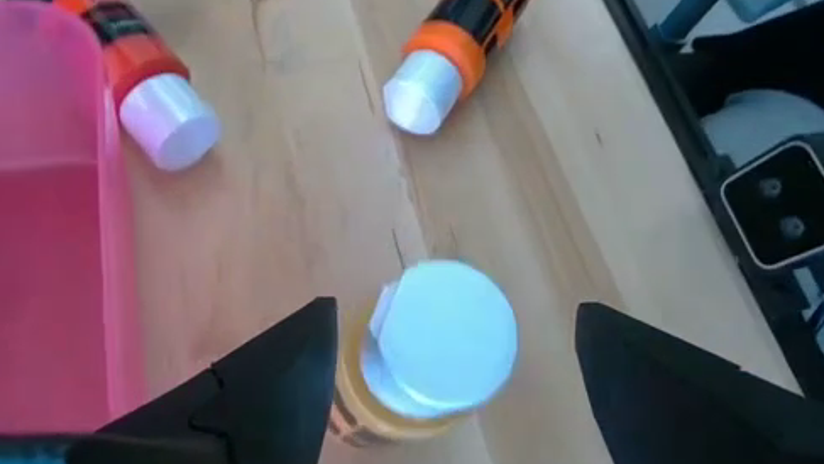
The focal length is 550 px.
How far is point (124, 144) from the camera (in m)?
0.20
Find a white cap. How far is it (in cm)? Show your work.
Pixel: (170, 121)
Endpoints: (140, 84), (200, 157)
Size in the image = sqrt((200 - 140)**2 + (157 - 84)**2) = 94 px
Actual size ~ 3.1 cm
Depth = focal length * actual size / size in the image = 550 * 3.1 / 94 = 18.1 cm
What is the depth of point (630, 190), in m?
0.25
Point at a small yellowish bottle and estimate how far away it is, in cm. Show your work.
Pixel: (425, 364)
Endpoints: (370, 315), (469, 414)
Size in the image = sqrt((469 - 370)**2 + (414 - 315)**2) = 140 px
Actual size ~ 2.5 cm
Depth = focal length * actual size / size in the image = 550 * 2.5 / 140 = 9.8 cm
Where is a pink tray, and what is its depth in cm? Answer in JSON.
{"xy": [4, 332], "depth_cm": 16.8}
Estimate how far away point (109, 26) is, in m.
0.18
